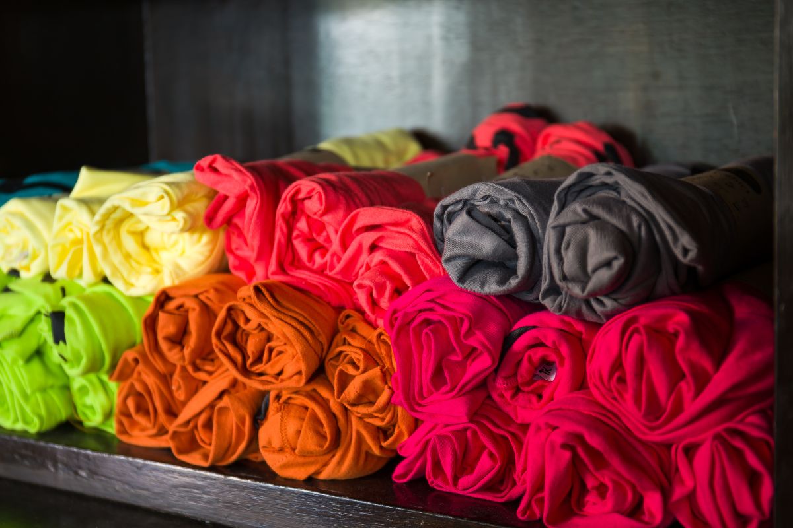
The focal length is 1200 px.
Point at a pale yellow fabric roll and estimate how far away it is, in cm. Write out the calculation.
Location: (156, 234)
Edge pixels: (99, 258), (215, 193)
Size in pixels = sqrt((215 - 99)^2 + (258 - 193)^2) = 133 px
Real size: about 10.9 cm
Depth = focal length * real size / size in pixels = 1200 * 10.9 / 133 = 98.3 cm
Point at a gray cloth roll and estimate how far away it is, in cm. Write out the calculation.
Location: (651, 235)
Edge pixels: (543, 265), (772, 200)
Size in pixels = sqrt((772 - 543)^2 + (265 - 200)^2) = 238 px
Real size: about 15.6 cm
Depth = focal length * real size / size in pixels = 1200 * 15.6 / 238 = 78.7 cm
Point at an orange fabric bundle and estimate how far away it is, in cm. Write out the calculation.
Location: (366, 377)
Edge pixels: (341, 314), (395, 447)
Size in pixels = sqrt((395 - 341)^2 + (447 - 314)^2) = 144 px
Real size: about 10.8 cm
Depth = focal length * real size / size in pixels = 1200 * 10.8 / 144 = 90.0 cm
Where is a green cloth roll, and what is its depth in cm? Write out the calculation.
Location: (95, 329)
Edge pixels: (56, 353), (150, 296)
Size in pixels = sqrt((150 - 56)^2 + (353 - 296)^2) = 110 px
Real size: about 9.0 cm
Depth = focal length * real size / size in pixels = 1200 * 9.0 / 110 = 98.2 cm
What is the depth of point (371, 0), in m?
1.377
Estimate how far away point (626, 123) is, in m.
1.247
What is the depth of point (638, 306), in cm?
79.6
